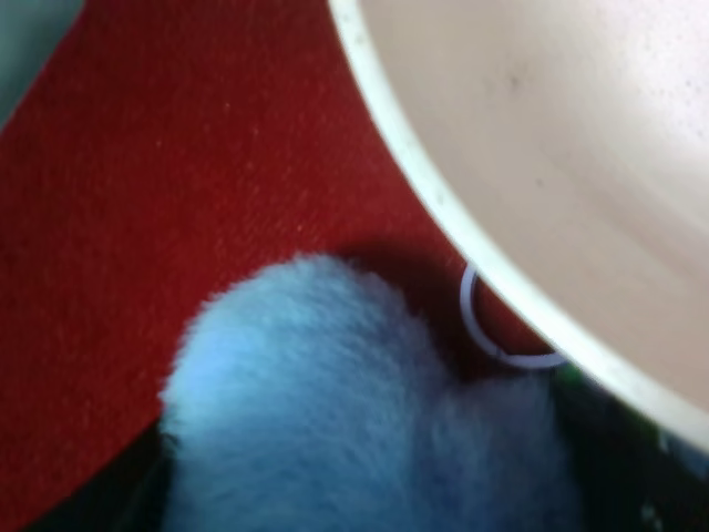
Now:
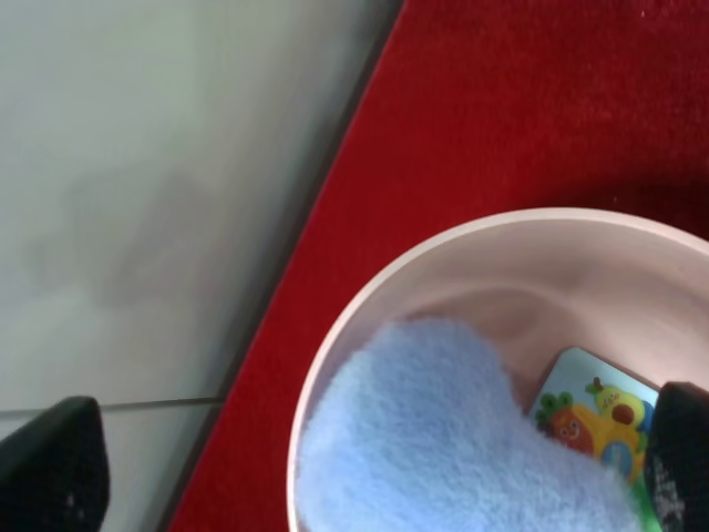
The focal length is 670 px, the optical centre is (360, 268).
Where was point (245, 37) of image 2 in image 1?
out of view
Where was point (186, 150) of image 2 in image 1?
out of view
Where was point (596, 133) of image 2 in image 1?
out of view
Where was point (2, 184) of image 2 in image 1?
out of view
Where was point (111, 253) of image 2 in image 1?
out of view
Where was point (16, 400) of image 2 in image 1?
out of view
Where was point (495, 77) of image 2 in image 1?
out of view
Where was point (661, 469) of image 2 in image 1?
on the gripper
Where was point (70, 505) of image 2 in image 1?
on the gripper
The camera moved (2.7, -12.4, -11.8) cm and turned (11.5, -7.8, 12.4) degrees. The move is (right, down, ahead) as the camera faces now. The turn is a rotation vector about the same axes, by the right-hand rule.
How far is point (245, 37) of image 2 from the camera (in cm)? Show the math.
In image 1: out of view, so can't triangulate
Depth ~ 30.3 cm
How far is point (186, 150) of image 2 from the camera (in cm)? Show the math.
In image 1: out of view, so can't triangulate
Depth ~ 29.8 cm
